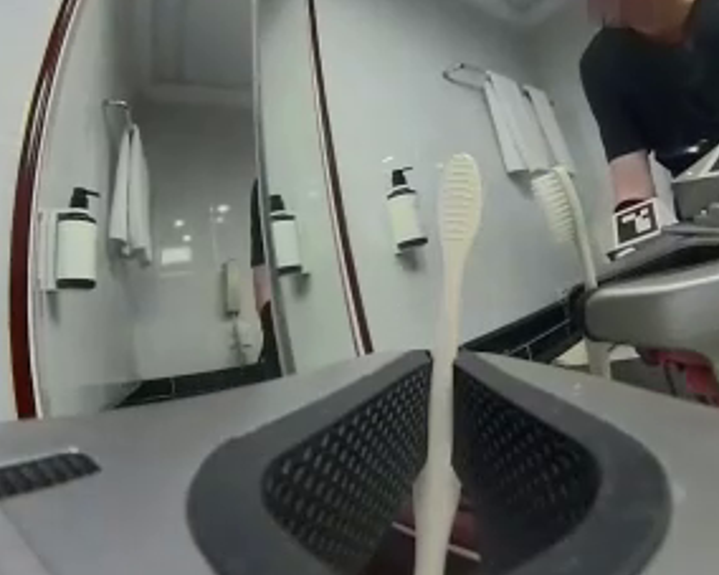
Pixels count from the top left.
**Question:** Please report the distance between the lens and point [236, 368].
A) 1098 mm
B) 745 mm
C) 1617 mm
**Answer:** C

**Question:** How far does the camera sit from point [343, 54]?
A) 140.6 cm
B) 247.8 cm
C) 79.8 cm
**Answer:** C

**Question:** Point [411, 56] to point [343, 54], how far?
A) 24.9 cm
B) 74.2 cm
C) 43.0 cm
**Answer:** A

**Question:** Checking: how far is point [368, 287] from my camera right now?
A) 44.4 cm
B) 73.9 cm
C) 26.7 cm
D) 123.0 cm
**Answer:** B

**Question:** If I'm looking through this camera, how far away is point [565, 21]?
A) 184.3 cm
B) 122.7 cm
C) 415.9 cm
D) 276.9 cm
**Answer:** B

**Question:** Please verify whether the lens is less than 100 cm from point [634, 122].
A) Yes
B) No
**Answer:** A

